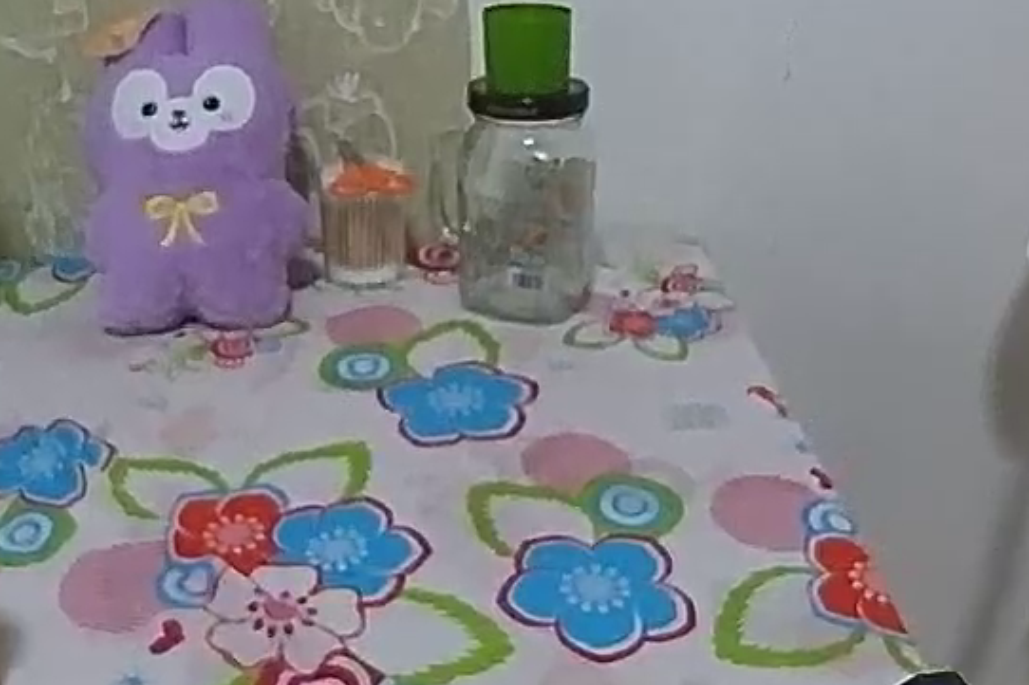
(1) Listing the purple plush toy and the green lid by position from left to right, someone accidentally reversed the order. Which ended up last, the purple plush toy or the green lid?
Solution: The purple plush toy.
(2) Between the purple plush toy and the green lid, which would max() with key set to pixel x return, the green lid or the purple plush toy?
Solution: The green lid.
